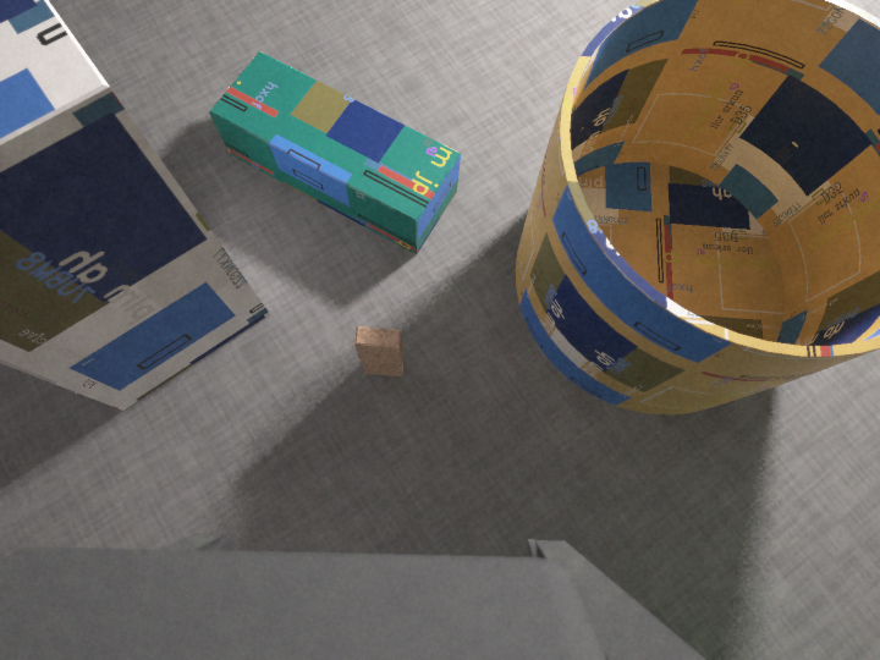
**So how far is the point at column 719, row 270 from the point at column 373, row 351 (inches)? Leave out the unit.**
8

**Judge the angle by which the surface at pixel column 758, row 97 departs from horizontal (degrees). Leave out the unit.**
89

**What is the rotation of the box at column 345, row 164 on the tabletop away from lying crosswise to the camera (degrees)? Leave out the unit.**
30

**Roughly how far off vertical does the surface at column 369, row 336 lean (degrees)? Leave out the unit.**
90

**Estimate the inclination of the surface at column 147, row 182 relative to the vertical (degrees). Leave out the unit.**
0

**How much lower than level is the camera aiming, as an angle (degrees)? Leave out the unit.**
72

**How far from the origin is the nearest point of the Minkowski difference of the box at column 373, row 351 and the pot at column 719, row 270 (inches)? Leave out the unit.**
3

